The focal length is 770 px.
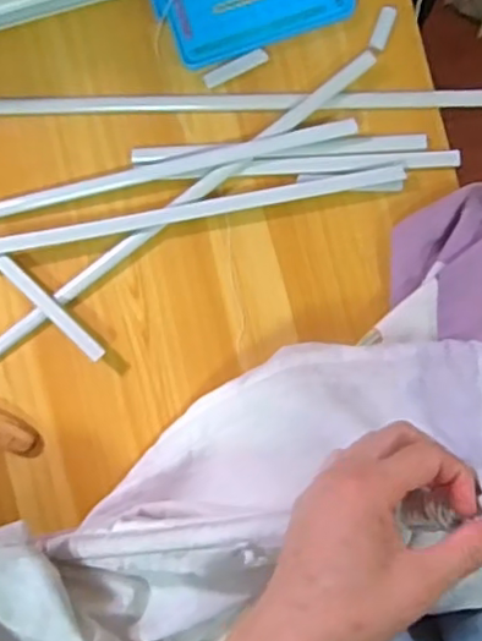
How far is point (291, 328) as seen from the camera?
2.063 feet

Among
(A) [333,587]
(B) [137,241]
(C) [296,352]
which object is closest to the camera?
(A) [333,587]

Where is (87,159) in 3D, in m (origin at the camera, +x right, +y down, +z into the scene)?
(-0.127, -0.134, 0.650)

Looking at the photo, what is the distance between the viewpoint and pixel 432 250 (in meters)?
0.605

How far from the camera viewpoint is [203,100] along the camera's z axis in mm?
636

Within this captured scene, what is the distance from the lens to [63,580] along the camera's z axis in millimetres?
574

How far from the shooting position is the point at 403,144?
612mm

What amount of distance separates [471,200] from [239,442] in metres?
0.266

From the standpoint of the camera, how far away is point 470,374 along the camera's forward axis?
51.1 centimetres

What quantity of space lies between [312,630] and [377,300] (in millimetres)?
316

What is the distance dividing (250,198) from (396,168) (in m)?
0.121

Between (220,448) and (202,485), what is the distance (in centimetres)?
3.2

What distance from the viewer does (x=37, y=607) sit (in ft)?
1.816

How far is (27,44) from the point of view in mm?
664

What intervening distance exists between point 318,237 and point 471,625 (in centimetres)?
35.1

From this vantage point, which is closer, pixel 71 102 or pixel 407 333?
pixel 407 333

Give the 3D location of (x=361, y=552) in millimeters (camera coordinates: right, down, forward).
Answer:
(58, 111, 364)

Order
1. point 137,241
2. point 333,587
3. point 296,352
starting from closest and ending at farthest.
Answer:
point 333,587 → point 296,352 → point 137,241

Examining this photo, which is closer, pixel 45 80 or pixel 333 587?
pixel 333 587

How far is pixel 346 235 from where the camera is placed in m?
0.621

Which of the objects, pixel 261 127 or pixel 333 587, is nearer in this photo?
pixel 333 587

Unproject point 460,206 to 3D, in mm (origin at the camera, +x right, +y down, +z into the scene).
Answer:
(175, -91, 606)

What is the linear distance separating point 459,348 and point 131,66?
0.354m
